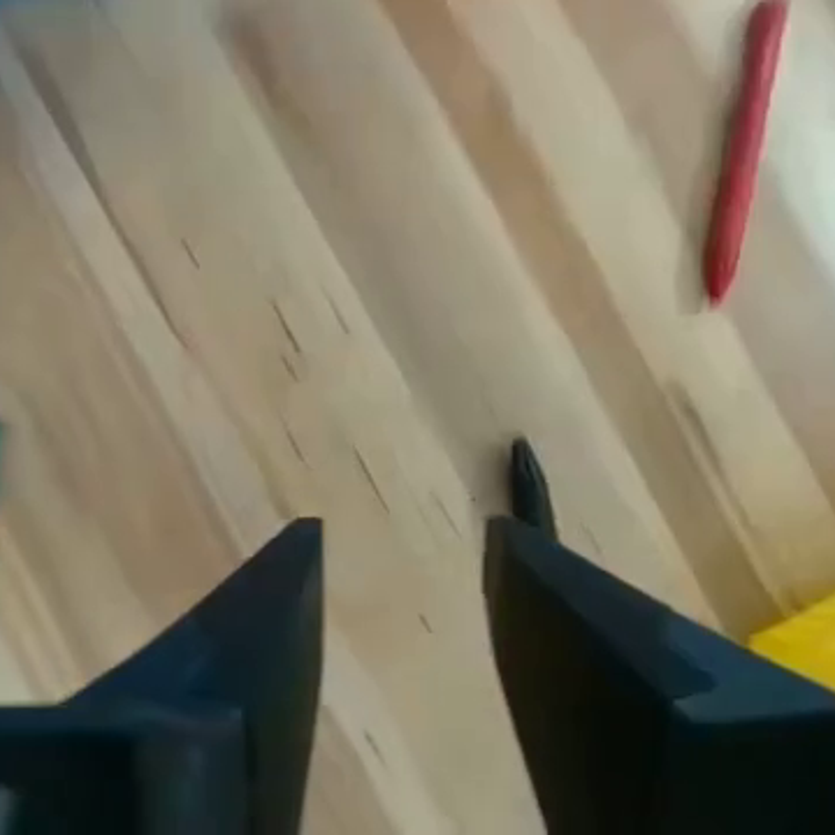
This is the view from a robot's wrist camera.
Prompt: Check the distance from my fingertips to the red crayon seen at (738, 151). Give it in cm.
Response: 16.2 centimeters

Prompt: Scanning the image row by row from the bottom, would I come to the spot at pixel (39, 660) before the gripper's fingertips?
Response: yes

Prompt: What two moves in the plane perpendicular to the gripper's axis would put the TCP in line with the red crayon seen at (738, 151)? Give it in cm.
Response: right: 9.7 centimeters, up: 5.3 centimeters

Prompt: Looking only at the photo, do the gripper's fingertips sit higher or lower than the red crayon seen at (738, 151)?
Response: lower

